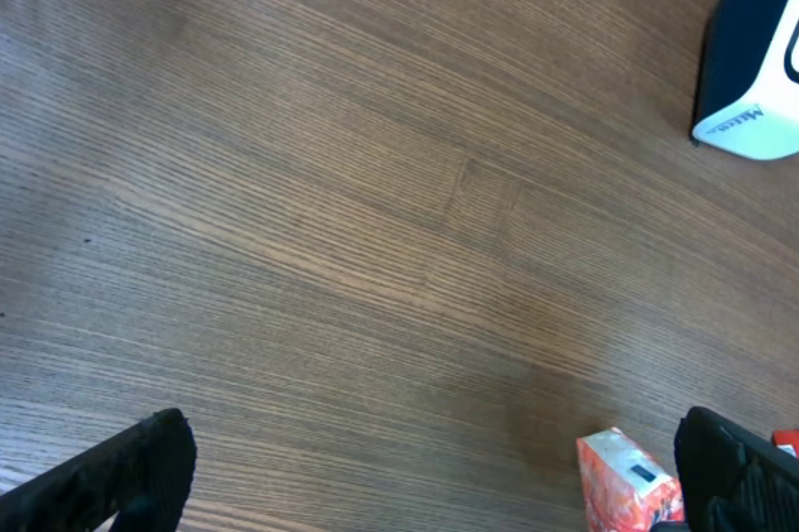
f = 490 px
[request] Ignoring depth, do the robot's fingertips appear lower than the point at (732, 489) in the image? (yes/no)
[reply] no
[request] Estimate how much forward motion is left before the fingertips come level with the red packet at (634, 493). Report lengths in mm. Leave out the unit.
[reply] 91
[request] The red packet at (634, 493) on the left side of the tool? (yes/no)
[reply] no
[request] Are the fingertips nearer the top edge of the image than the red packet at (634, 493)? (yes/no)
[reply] yes
